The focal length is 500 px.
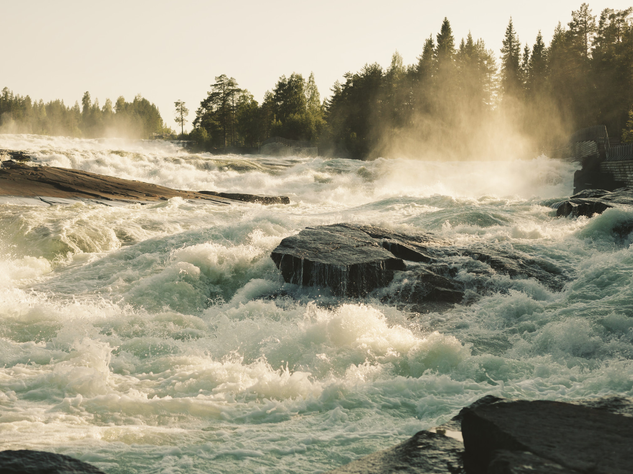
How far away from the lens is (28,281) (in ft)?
34.6

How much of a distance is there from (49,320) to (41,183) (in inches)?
510

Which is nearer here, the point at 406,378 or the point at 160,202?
the point at 406,378

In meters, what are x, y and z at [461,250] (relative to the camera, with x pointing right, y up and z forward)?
(3.00, -0.28, 10.40)

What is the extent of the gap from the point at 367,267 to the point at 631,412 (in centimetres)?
587

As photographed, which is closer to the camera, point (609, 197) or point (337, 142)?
point (609, 197)

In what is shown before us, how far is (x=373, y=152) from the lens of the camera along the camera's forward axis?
57.8 metres

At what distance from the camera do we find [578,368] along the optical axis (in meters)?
5.68

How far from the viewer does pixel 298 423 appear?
181 inches

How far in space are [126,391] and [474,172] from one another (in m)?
31.2

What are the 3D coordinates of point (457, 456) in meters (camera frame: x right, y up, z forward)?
(0.87, -1.35, 3.05)

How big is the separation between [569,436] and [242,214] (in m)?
15.5

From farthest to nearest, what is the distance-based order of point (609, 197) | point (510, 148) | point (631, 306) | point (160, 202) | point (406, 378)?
point (510, 148) > point (160, 202) > point (609, 197) > point (631, 306) > point (406, 378)

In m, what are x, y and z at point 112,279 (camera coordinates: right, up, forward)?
(-4.32, -0.90, 10.32)

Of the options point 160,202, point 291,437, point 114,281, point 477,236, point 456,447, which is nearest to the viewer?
point 456,447

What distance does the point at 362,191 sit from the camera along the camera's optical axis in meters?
30.7

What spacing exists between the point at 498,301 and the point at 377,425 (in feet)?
14.2

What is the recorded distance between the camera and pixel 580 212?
44.0ft

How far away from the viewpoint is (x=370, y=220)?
15.9 metres

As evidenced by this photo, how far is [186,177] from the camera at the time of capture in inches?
1203

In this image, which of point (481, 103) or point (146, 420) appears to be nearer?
point (146, 420)

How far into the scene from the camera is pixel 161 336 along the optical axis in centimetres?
724

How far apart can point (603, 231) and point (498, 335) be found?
6.17 meters
